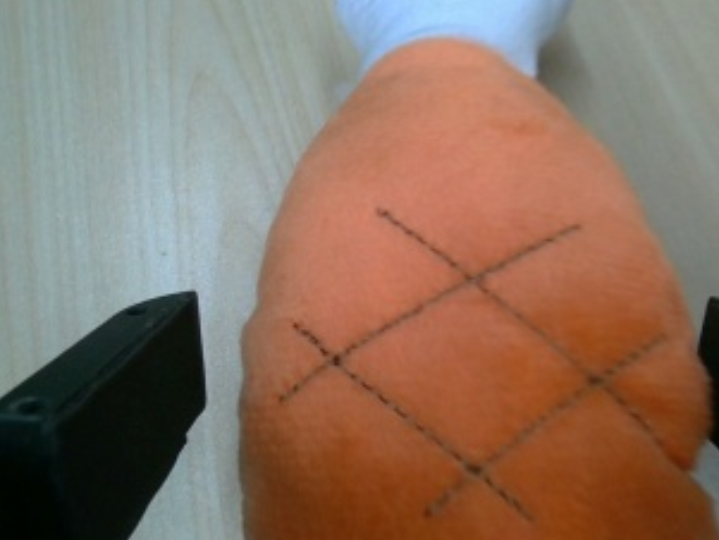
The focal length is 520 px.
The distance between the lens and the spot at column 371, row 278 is 0.077 metres.
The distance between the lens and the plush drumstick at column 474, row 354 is 0.071 metres.
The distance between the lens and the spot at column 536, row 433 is 0.067 metres.
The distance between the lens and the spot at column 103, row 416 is 0.064 metres.
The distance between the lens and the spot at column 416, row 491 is 0.066 metres.
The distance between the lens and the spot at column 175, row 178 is 0.135 metres.
